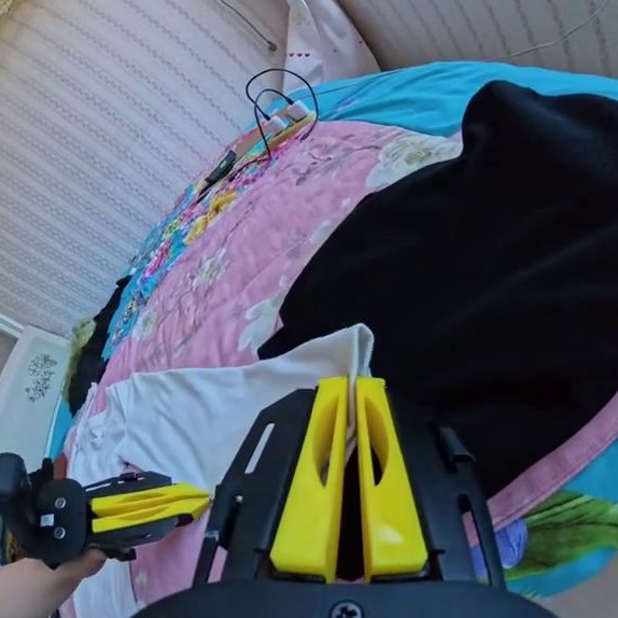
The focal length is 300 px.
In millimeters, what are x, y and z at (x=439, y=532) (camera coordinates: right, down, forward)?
(28, 48, 50)

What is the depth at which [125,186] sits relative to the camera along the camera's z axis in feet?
4.777

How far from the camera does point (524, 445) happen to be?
8.4 centimetres

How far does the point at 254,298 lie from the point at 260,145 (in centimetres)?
78.6

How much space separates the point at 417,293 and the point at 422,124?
336mm

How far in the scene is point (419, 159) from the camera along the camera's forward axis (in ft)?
1.020

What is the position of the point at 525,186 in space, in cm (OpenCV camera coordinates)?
(10.6, -6.9, 12.7)

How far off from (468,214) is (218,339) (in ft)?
0.974

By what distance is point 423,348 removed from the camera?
13.0 cm

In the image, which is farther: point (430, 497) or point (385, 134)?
point (385, 134)

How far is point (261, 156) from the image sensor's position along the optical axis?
82.9 centimetres

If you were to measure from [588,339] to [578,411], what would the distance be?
0.027 m

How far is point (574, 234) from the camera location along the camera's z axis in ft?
0.322

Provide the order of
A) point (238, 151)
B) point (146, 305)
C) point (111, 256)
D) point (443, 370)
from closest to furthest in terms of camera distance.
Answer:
point (443, 370), point (146, 305), point (238, 151), point (111, 256)

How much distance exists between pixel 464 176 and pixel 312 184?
308 millimetres

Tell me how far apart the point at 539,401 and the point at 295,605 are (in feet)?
0.336

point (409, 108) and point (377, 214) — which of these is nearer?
point (377, 214)

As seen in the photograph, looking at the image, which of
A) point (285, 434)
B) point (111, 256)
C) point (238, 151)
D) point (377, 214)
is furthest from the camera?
point (111, 256)

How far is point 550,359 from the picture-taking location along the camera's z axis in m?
0.086

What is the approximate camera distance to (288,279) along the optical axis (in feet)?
1.129

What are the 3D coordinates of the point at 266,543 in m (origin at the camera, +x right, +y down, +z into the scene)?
(-0.011, 0.050, 0.053)

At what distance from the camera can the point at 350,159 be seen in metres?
0.419
